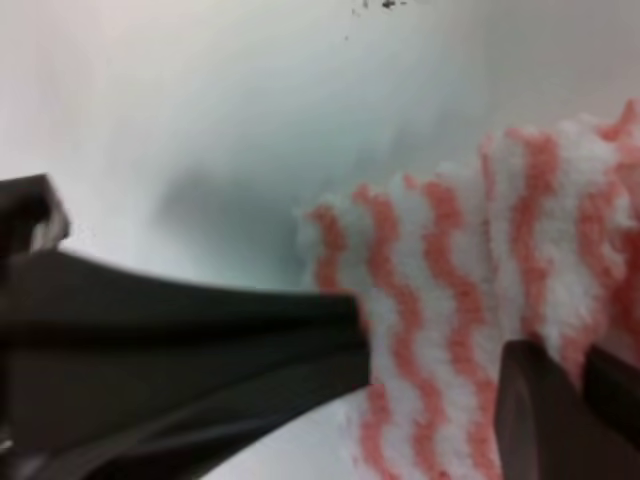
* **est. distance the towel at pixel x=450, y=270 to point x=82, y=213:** 0.126 metres
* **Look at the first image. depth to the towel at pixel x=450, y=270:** 0.138 metres
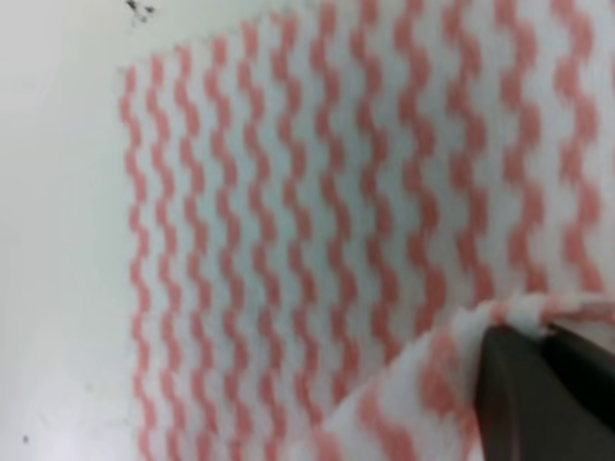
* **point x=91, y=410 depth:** 0.240 metres
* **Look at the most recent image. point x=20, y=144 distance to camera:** 0.261 metres
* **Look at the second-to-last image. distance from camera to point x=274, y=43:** 0.159 metres
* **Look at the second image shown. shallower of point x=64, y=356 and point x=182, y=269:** point x=182, y=269
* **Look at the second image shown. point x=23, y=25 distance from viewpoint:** 0.264 metres
